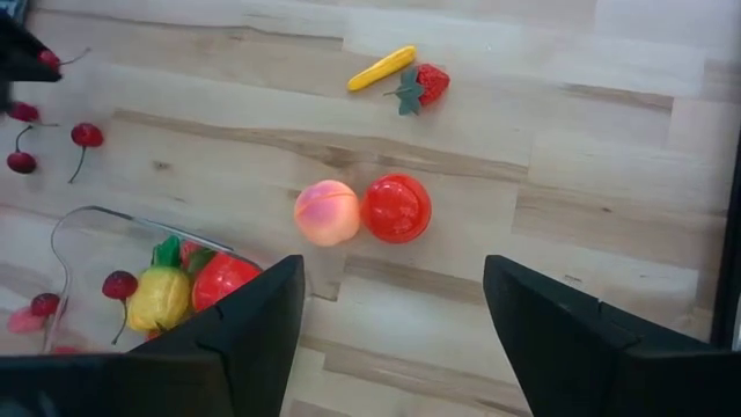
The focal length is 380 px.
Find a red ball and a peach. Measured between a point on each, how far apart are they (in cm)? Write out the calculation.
Red ball: pixel (397, 204), depth ≈ 28.3 cm
Peach: pixel (328, 206), depth ≈ 28.9 cm
Offset in the image plane ≈ 5.2 cm
Depth offset = 28.9 - 28.3 = 0.6 cm
Straight-line distance = √(offset in the image plane² + depth offset²) = √(5.2² + 0.6²) = 5.2 cm
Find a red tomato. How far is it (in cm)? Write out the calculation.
Location: (227, 272)
Edges: (193, 292), (244, 260)
Apparent size = √((244 - 193)² + (292 - 260)²) = 60 px
Actual size ≈ 4.6 cm
Depth = focal length × actual size / apparent size = 380 × 4.6 / 60 = 29.1 cm
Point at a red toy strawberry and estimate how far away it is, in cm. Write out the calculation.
Location: (425, 81)
Edges: (401, 99), (440, 71)
Apparent size = √((440 - 401)² + (99 - 71)²) = 48 px
Actual size ≈ 4.0 cm
Depth = focal length × actual size / apparent size = 380 × 4.0 / 48 = 31.7 cm
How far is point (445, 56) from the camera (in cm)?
33.0
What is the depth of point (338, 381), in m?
0.315
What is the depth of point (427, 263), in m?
0.314
